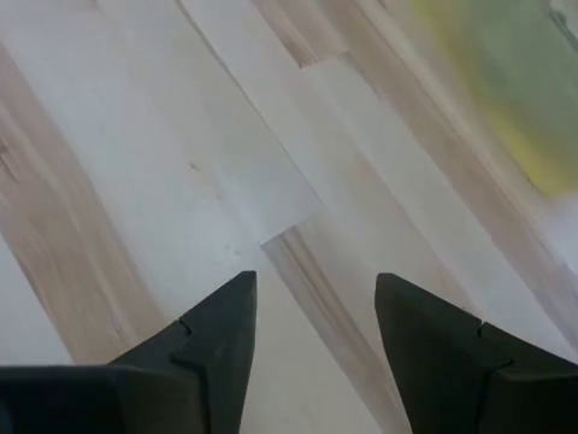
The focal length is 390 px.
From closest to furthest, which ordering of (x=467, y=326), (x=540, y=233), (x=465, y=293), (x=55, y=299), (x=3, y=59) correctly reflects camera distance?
(x=467, y=326)
(x=55, y=299)
(x=3, y=59)
(x=465, y=293)
(x=540, y=233)

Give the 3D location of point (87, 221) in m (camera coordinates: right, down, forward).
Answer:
(-0.086, 0.002, 0.165)

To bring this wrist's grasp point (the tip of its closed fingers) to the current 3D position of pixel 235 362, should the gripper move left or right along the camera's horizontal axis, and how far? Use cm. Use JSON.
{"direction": "left", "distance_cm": 1.9}

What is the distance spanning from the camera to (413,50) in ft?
0.92

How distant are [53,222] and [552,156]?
0.30m

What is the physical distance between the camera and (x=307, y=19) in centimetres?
25.5

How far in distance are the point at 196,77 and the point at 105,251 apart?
0.343ft

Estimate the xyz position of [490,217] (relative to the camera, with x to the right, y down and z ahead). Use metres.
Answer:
(0.126, 0.000, 0.247)

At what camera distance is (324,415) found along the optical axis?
0.17 m

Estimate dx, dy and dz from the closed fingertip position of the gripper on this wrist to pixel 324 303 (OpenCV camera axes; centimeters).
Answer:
(0.9, 2.2, 7.9)

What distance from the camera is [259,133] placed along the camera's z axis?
0.21 metres

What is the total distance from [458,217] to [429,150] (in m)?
0.05

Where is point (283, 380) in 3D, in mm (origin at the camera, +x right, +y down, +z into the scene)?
(-2, 71, 169)

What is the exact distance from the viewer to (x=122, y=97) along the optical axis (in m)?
0.19

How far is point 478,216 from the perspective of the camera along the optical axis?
9.60 inches

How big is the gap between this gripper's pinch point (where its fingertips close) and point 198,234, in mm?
87

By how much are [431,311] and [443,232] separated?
16.3 cm

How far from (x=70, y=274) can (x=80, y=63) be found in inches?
4.13

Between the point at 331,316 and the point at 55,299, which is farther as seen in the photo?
the point at 331,316

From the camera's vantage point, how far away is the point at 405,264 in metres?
0.21

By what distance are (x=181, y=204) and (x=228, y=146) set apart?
41mm

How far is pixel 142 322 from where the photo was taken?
0.16 meters

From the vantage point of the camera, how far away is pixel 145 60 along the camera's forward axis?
202mm

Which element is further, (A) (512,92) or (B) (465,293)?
(A) (512,92)

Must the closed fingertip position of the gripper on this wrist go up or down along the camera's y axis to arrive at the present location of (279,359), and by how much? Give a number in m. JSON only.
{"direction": "down", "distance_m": 0.044}

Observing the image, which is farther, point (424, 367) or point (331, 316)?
point (331, 316)

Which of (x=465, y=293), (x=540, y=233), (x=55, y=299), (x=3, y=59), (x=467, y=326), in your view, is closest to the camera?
(x=467, y=326)
